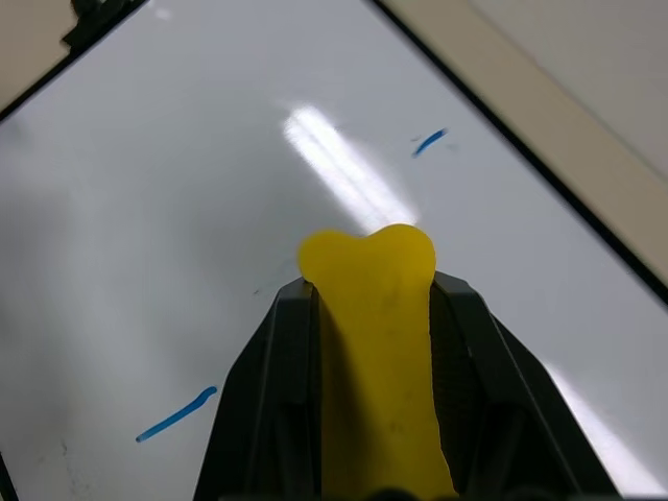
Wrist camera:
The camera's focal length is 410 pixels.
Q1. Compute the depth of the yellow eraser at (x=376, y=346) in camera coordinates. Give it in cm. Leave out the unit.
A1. 8.6

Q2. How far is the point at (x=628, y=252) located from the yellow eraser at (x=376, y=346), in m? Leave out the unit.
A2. 0.087

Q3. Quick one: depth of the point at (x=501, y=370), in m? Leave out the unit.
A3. 0.064

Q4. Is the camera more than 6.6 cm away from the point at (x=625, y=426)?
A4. yes

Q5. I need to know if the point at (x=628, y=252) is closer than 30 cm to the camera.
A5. yes

